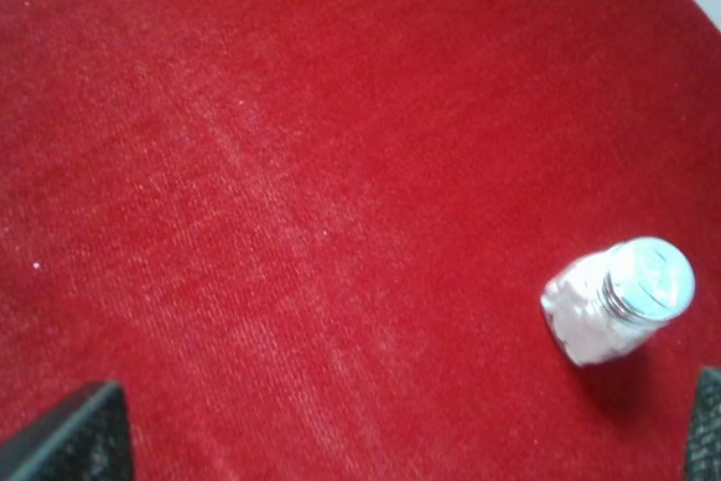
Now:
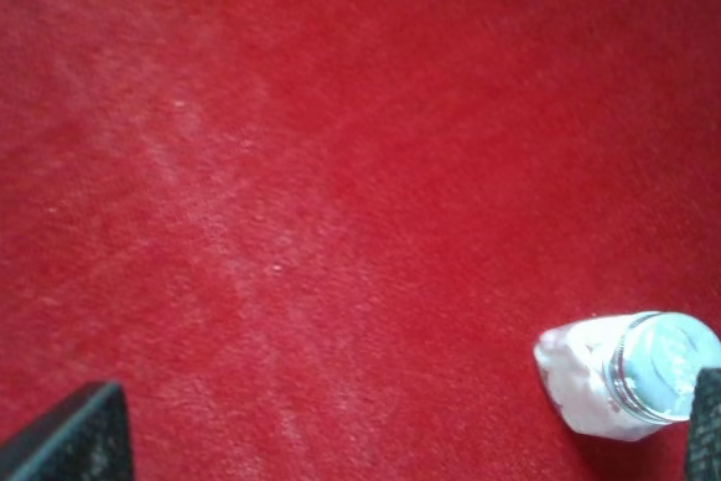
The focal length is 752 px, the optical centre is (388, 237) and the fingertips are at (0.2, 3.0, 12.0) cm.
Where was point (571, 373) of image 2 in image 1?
[572, 304]
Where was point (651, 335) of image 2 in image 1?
[632, 255]
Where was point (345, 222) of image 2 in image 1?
[380, 197]
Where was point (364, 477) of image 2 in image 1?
[402, 404]
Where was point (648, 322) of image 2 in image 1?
[630, 245]
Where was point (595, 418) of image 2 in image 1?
[592, 341]
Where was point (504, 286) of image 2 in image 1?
[514, 248]
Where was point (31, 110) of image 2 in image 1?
[120, 108]
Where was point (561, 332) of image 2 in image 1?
[562, 276]
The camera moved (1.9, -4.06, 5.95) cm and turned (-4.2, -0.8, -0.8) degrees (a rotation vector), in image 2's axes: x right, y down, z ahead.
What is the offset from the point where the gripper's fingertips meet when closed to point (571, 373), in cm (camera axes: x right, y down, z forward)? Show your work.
Same point in image 1: (572, 304)
Lens distortion: small
With the camera's turn undone = (572, 304) rotated by (4.2, 0.8, 0.8) degrees = (582, 251)
Parallax in y = 251 - 373 = -122 px
Pixels from centre = 251 - 237 = 14 px
Depth = (focal length * move down - pixels from centre * move ahead) / parallax = (752 * (-4.06) - 14 * 5.95) / (-122) = (-3053.12 - 83.3) / (-122) = -3136.42 / (-122) = 25.7 cm
Right of the camera = (x - centre x) * depth / focal length = (571 - 388) * 25.7 / 752 = 6.3 cm
Down from the camera = (y - centre y) * depth / focal length = (373 - 237) * 25.7 / 752 = 4.6 cm
Offset = (right, down, depth) - fingertips = (6.3, 4.6, 25.7) - (0.2, 3.0, 12.0) = (6.1, 1.6, 13.7) cm
Would closing now pinch that exact spot? no
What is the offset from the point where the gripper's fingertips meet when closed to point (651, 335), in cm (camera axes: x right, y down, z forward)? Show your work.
Same point in image 1: (632, 255)
Lens distortion: small
With the camera's turn undone = (632, 255) rotated by (4.2, 0.8, 0.8) degrees = (644, 203)
Parallax in y = 203 - 335 = -132 px
Pixels from centre = 203 - 237 = -34 px
Depth = (focal length * move down - pixels from centre * move ahead) / parallax = (752 * (-4.06) - (-34) * 5.95) / (-132) = (-3053.12 - (-202.3)) / (-132) = -2850.82 / (-132) = 21.6 cm
Right of the camera = (x - centre x) * depth / focal length = (651 - 388) * 21.6 / 752 = 7.6 cm
Down from the camera = (y - centre y) * depth / focal length = (335 - 237) * 21.6 / 752 = 2.8 cm
Offset = (right, down, depth) - fingertips = (7.6, 2.8, 21.6) - (0.2, 3.0, 12.0) = (7.4, -0.2, 9.6) cm
Would closing now pinch that exact spot? no
